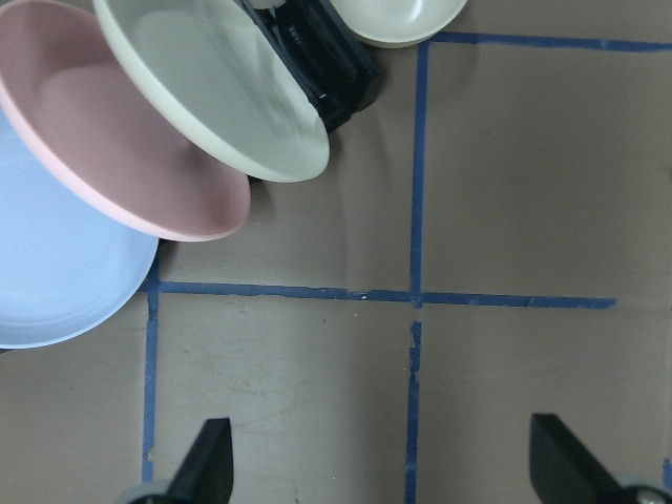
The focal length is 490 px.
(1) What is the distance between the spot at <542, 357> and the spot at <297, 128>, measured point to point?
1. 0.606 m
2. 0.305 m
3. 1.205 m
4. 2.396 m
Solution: 2
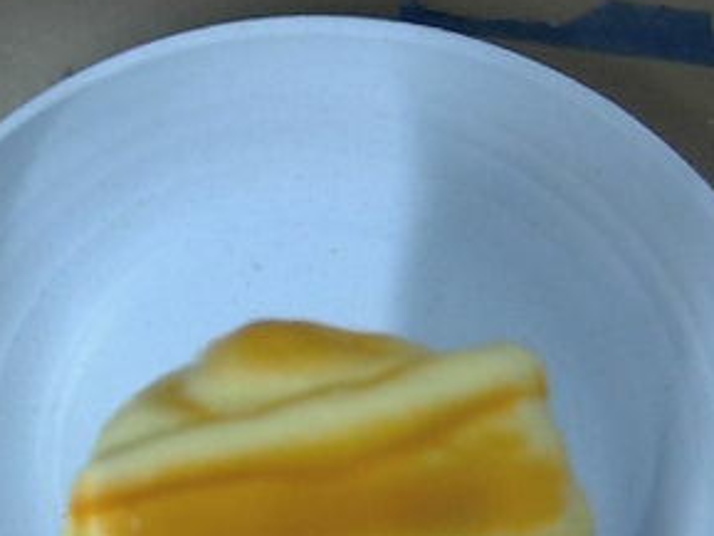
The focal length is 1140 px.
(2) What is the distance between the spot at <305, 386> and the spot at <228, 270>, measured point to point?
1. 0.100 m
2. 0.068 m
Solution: 1
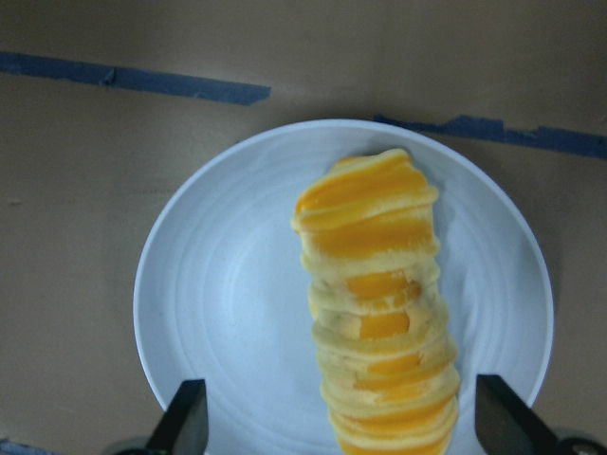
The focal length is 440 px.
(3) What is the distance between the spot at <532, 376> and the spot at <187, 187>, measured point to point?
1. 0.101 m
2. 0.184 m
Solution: 2
